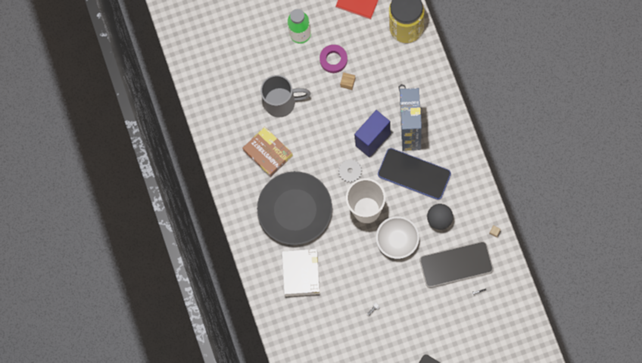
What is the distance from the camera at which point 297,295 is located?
142.80 inches

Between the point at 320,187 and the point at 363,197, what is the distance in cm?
9.3

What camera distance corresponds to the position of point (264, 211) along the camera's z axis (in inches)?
144.27

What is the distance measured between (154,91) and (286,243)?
3.191 ft

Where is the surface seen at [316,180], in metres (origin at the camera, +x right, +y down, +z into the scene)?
(-0.009, -0.002, 3.668)

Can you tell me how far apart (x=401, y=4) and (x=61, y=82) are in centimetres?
120.1

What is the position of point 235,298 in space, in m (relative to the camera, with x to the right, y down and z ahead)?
(-0.215, 0.295, 4.316)

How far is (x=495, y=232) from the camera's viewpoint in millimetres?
3626

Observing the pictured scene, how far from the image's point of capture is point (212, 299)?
156.76 inches

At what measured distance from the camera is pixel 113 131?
4440mm

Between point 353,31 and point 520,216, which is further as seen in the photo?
point 520,216

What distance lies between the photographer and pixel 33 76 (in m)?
4.488

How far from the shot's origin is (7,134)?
14.606ft

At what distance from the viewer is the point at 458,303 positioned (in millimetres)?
3610

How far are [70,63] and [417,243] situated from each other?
4.277ft

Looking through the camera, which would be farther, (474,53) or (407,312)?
(474,53)
